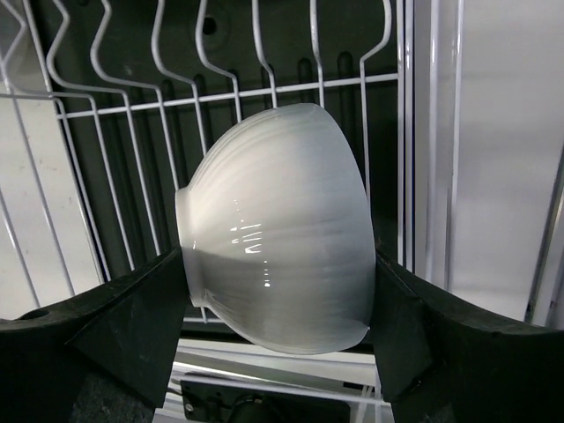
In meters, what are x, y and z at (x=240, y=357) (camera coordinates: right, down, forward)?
(-0.054, 0.163, 0.380)

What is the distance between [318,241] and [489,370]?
6.9 cm

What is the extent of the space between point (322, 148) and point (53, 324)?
0.094 metres

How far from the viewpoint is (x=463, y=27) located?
0.244 metres

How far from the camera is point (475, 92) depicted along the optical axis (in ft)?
0.836

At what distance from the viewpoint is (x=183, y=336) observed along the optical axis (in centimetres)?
34.2

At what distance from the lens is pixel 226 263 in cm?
12.2

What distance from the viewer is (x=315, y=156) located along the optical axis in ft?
0.403

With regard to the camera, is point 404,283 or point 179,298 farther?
point 179,298

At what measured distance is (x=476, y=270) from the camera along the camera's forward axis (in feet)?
0.966

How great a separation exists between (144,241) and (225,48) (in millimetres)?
185

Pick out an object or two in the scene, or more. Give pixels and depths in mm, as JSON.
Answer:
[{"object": "white bowl", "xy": [274, 212], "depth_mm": 119}]

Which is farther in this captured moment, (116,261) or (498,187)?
(116,261)

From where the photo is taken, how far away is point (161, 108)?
0.939ft

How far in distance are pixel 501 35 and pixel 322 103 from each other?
133 millimetres

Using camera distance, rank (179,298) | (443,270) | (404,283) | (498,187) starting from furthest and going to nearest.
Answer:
(443,270) > (498,187) > (179,298) > (404,283)

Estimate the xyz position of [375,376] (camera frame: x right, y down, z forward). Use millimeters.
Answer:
(87, 167, 344)

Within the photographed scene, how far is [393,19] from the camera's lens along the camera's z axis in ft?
0.752
